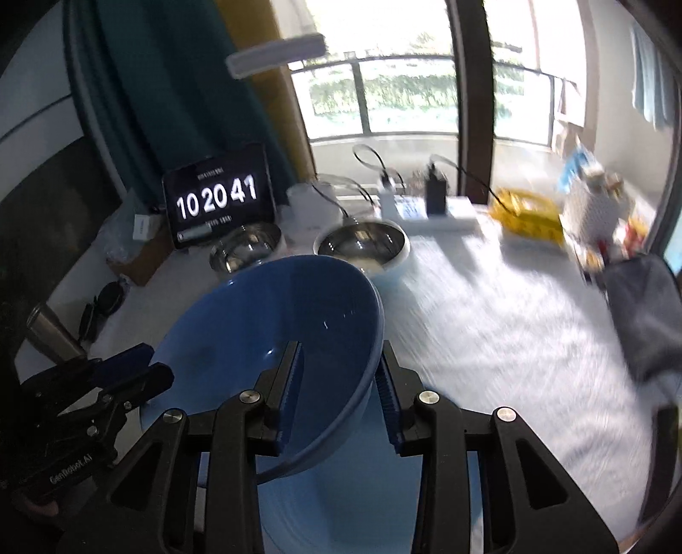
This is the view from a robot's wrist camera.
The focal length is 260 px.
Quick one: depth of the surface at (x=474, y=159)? 0.462 meters
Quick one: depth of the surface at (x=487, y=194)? 0.507 meters
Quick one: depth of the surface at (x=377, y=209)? 0.459 meters
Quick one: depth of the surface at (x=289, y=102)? 0.385 meters
